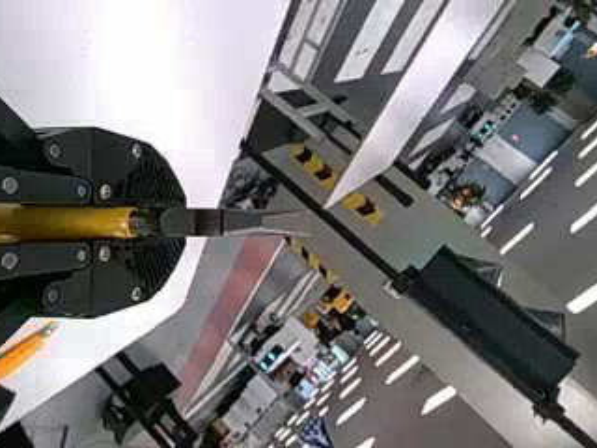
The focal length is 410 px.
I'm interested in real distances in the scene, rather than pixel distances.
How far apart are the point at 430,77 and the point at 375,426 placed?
6398mm

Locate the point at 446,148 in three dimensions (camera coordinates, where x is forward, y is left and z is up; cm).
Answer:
(1060.5, -394.5, 201.2)

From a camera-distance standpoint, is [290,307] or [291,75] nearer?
[291,75]

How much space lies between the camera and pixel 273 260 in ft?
15.926

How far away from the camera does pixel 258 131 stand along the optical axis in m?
2.355

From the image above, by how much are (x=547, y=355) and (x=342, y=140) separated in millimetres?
2018

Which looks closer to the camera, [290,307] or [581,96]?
[290,307]

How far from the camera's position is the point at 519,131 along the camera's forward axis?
1158.0 centimetres

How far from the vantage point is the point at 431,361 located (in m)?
2.763

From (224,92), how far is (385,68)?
9.281 feet

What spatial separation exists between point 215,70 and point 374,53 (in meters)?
2.295

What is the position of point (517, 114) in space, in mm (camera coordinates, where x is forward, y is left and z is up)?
(11502, -6388, 3186)

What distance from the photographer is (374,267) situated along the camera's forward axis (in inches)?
110.80

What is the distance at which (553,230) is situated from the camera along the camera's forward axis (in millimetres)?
6736

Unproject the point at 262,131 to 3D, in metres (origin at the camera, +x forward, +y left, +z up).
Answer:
(2.393, 0.212, 0.545)

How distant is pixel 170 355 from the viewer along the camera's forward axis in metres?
4.322

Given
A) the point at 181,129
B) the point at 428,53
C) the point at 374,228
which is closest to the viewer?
the point at 181,129

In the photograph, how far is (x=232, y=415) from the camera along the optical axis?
952.5cm

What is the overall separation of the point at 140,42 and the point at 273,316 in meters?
7.338

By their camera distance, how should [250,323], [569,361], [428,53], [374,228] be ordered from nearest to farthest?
[428,53] < [569,361] < [374,228] < [250,323]

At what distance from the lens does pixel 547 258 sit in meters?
5.895

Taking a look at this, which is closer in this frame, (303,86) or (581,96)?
(303,86)

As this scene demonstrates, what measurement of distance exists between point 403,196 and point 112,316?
203.2cm
